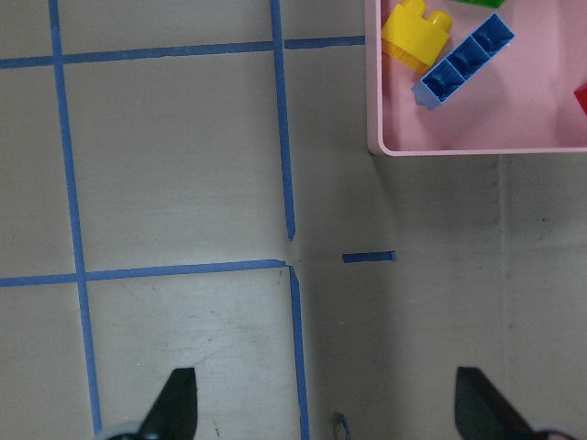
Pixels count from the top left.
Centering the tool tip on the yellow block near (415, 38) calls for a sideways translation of 4.2 inches right.
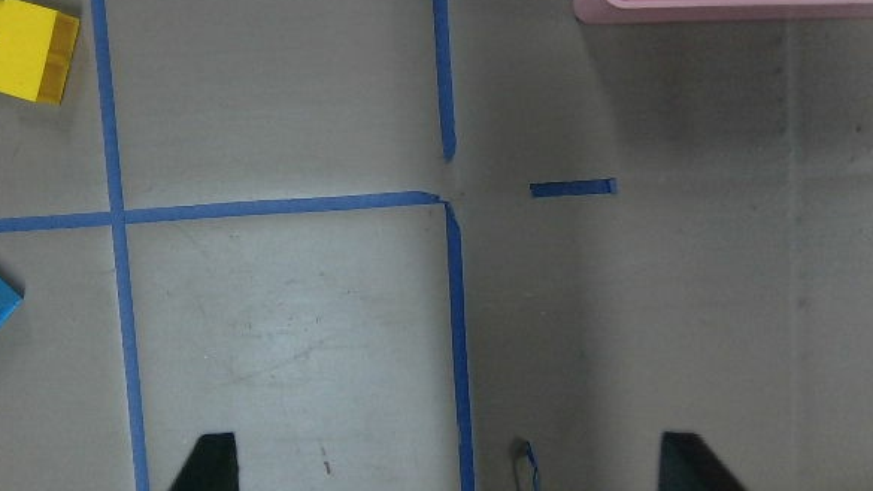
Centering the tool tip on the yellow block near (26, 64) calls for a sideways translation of 10.3 inches left.
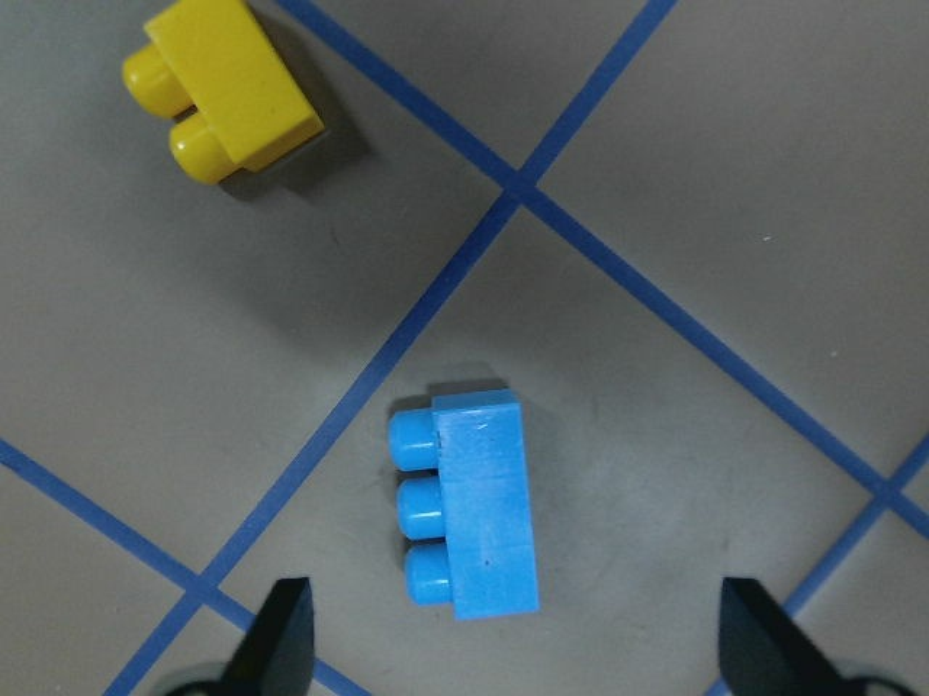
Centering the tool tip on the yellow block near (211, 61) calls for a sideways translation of 4.4 inches left.
